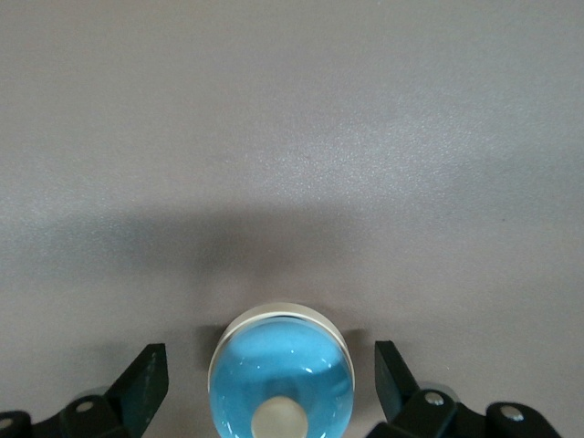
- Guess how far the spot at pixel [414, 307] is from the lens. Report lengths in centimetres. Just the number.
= 16.0
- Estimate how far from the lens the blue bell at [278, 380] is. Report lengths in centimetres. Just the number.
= 13.0
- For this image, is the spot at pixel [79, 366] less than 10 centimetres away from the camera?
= No.
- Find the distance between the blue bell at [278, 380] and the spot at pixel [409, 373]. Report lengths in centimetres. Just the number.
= 4.7
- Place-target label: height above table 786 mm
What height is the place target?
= The place target is 786 mm above the table.
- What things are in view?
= Shiny blue domed object, black gripper jaws, grey surface
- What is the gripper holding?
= Nothing, as far as can be seen
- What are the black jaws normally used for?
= They are used for gripping and picking up objects.
